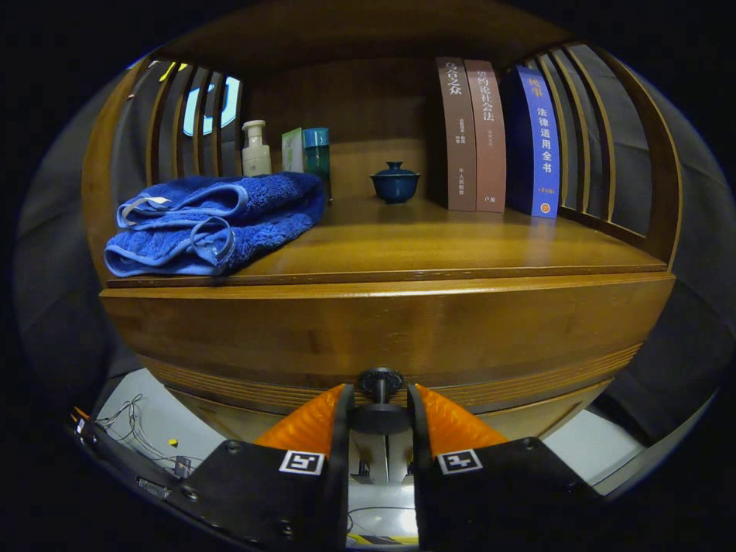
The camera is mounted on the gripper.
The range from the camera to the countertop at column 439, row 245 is 15.8 centimeters.
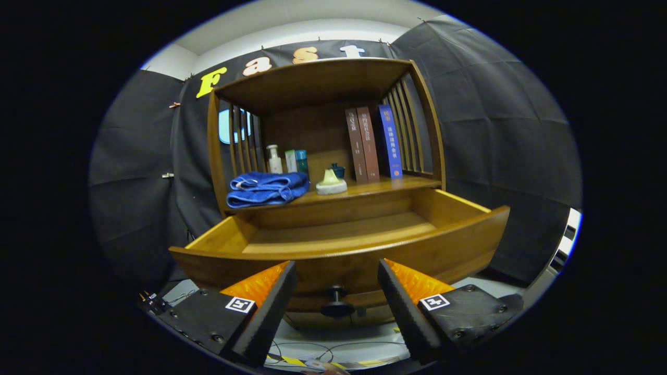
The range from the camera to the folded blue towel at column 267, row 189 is 35.6 centimeters.
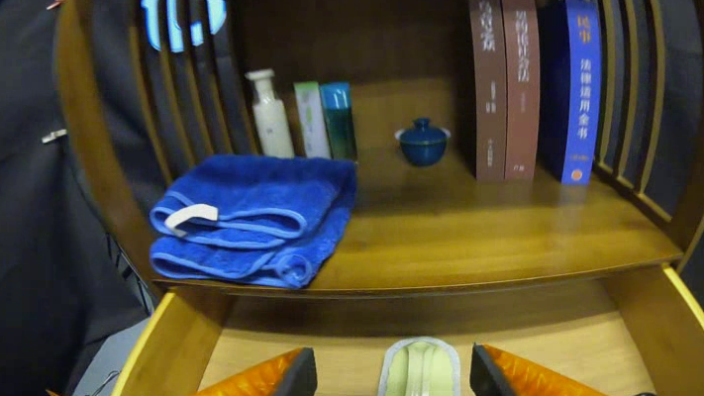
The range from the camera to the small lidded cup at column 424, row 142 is 40.1 centimeters.
